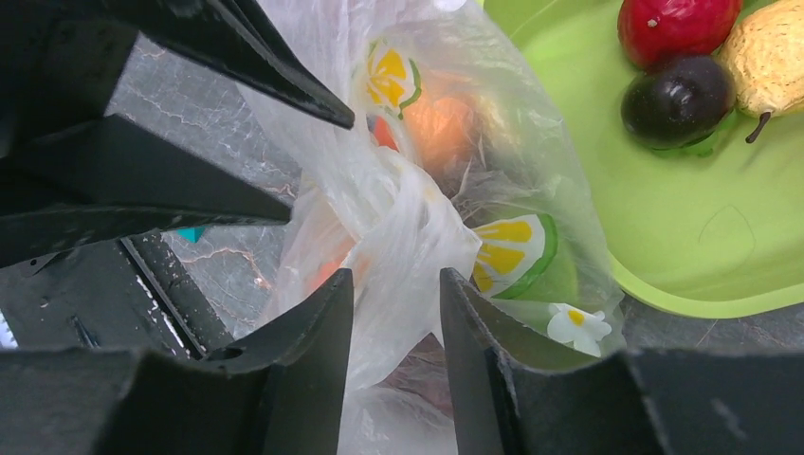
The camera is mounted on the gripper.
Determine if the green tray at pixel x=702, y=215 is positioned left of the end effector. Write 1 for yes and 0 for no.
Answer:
0
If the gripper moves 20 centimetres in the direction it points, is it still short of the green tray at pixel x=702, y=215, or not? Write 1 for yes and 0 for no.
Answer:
0
